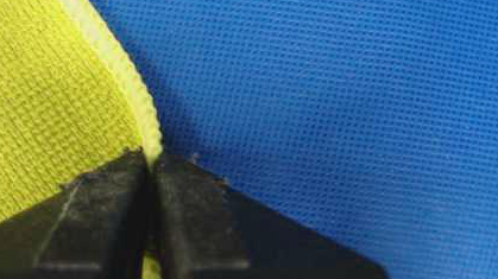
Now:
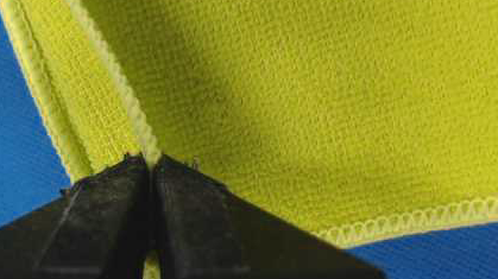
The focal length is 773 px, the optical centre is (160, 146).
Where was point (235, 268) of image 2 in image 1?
on the gripper
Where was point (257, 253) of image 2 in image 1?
on the gripper
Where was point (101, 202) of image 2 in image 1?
on the gripper
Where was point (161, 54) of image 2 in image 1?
out of view
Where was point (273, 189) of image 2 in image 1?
out of view
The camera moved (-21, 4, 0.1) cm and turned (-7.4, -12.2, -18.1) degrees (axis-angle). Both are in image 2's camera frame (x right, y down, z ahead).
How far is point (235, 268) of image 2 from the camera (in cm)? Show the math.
Match in image 1: it moves with the camera, so can't triangulate
Estimated depth ≈ 8.5 cm
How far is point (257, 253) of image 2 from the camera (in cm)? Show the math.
Match in image 1: it moves with the camera, so can't triangulate
Estimated depth ≈ 9.1 cm
